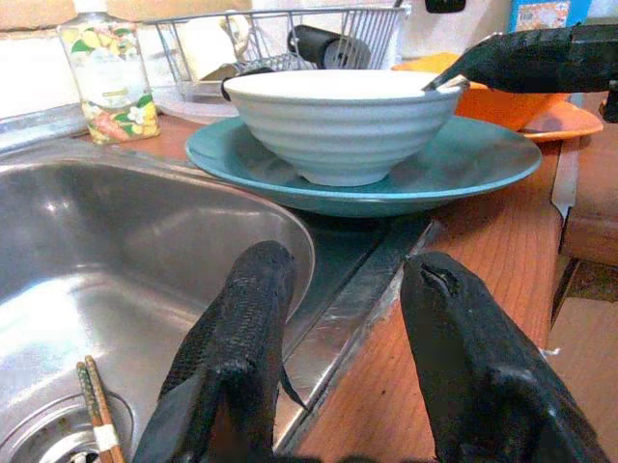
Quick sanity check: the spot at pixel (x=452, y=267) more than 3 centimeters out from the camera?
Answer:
Yes.
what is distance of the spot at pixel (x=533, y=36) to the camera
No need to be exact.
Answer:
Roughly 19 centimeters.
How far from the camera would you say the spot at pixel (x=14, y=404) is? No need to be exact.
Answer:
About 33 centimeters.
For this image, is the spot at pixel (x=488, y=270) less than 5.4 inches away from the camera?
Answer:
No.
